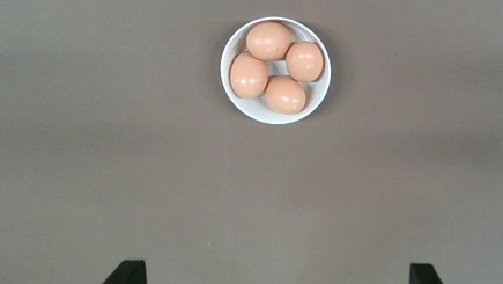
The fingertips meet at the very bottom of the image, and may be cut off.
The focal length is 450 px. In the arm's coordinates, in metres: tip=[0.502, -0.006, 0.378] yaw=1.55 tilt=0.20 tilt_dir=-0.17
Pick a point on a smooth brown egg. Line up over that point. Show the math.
Smooth brown egg: pixel (248, 73)
Spot straight below the gripper: (307, 67)
Offset right in the picture ≈ -0.065 m
Offset up in the picture ≈ -0.006 m
Picture right, in the arm's axes = (cos(yaw), sin(yaw)) = (cos(1.55), sin(1.55)) = (0.021, 1.000)
Picture up, in the arm's axes = (-sin(yaw), cos(yaw)) = (-1.000, 0.021)
Move = offset right × picture right + offset up × picture up = -0.065 × (0.021, 1.000) + (-0.006) × (-1.000, 0.021) = (0.005, -0.065) m
Goal = tip + move = (0.502, -0.006) + (0.005, -0.065) = (0.507, -0.071) m
Distance to move = √(0.005² + (-0.065)²) = 0.065 m
Lined up to begin with (within 0.02 m)? 0.065 ≥ 0.02, so no
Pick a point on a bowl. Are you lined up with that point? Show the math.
Bowl: pixel (256, 108)
Spot straight below the gripper: (307, 67)
Offset right in the picture ≈ -0.059 m
Offset up in the picture ≈ -0.049 m
Picture right, in the arm's axes = (cos(yaw), sin(yaw)) = (cos(1.55), sin(1.55)) = (0.021, 1.000)
Picture up, in the arm's axes = (-sin(yaw), cos(yaw)) = (-1.000, 0.021)
Move = offset right × picture right + offset up × picture up = -0.059 × (0.021, 1.000) + (-0.049) × (-1.000, 0.021) = (0.048, -0.060) m
Goal = tip + move = (0.502, -0.006) + (0.048, -0.060) = (0.550, -0.066) m
Distance to move = √(0.048² + (-0.060)²) = 0.077 m
Lined up (within 0.02 m)? 0.077 ≥ 0.02, so no
